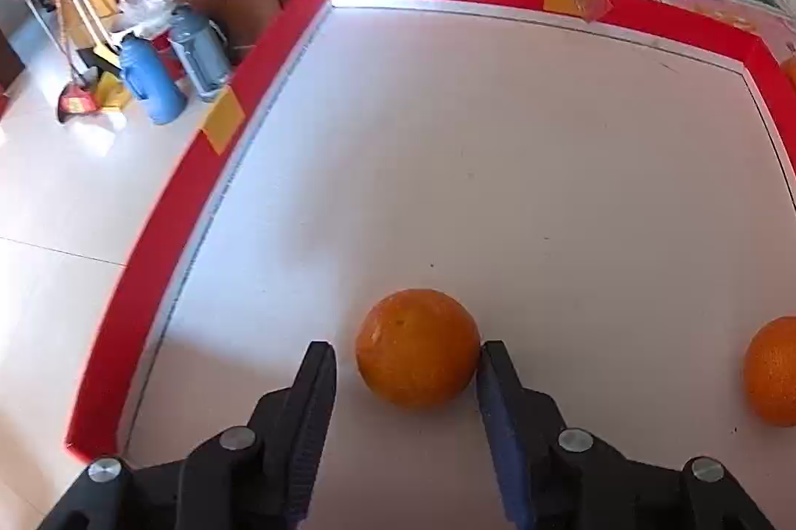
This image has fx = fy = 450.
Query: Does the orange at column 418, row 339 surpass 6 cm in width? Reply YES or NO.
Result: NO
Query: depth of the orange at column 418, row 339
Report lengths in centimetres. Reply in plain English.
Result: Maybe 10.5 cm.
